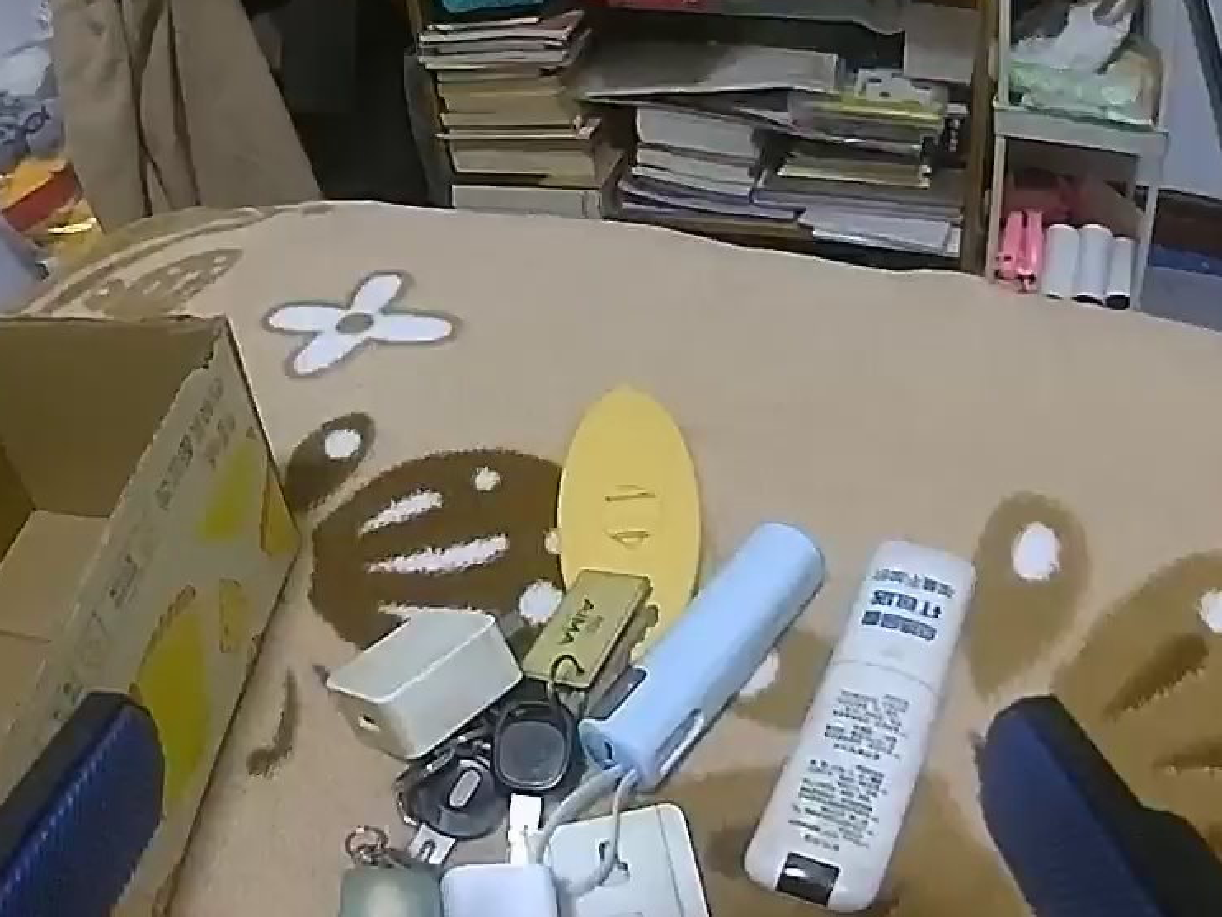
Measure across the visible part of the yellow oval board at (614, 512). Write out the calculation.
Actual span: about 5.6 cm
Edges: (558, 512), (700, 512)
Span in pixels = 700 - 558 = 142 px
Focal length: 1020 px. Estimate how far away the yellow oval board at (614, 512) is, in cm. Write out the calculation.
Depth = focal length * actual span / span in pixels = 1020 * 5.6 / 142 = 40.2 cm
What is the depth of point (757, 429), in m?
0.436
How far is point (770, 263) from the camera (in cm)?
54.8
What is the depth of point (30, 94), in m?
1.171
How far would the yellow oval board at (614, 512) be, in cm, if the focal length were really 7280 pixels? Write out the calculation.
Depth = focal length * actual span / span in pixels = 7280 * 5.6 / 142 = 287.1 cm
